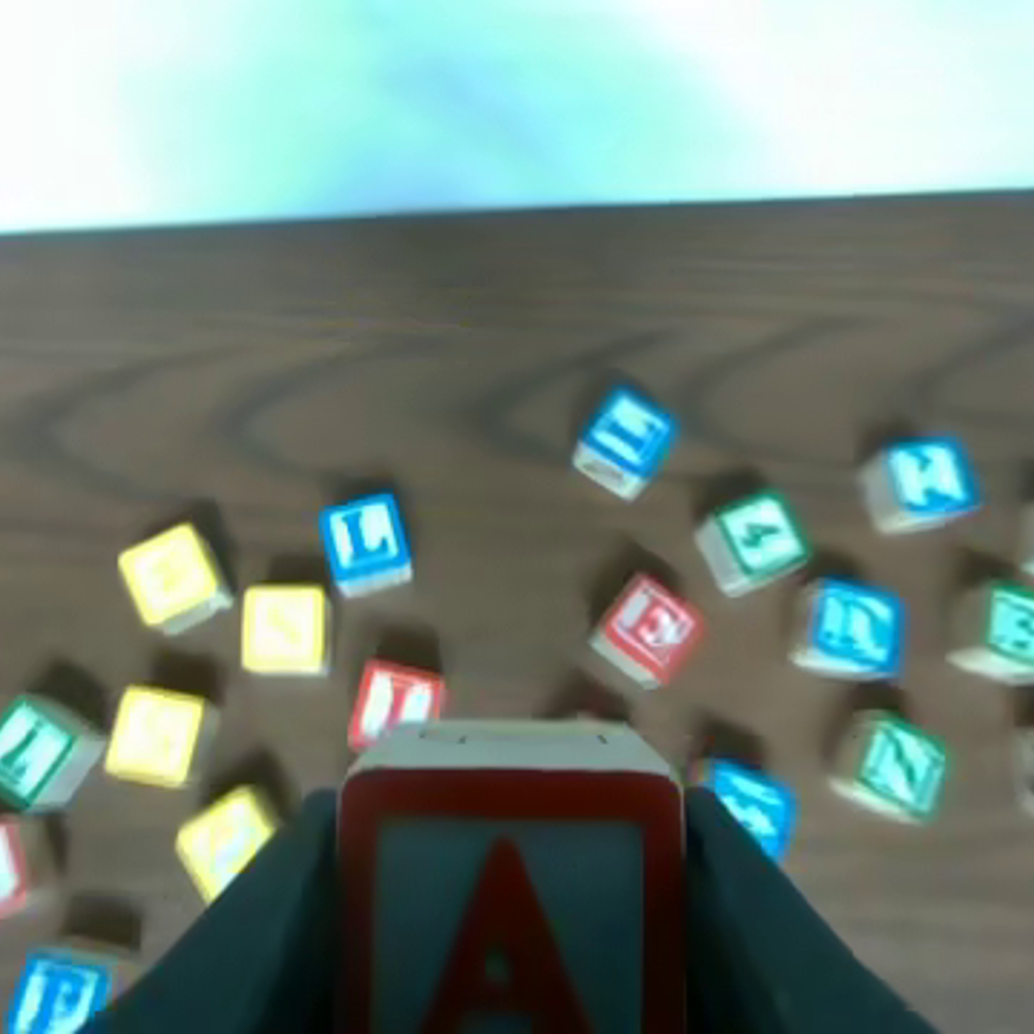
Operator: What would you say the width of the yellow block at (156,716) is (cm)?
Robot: 3.1 centimetres
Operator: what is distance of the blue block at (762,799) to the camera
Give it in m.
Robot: 0.344 metres
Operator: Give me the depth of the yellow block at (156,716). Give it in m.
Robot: 0.344 metres
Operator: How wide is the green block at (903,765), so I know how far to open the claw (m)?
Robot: 0.032 metres
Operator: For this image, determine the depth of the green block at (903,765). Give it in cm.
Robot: 35.0 centimetres
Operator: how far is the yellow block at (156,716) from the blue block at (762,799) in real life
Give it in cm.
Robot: 22.6 centimetres
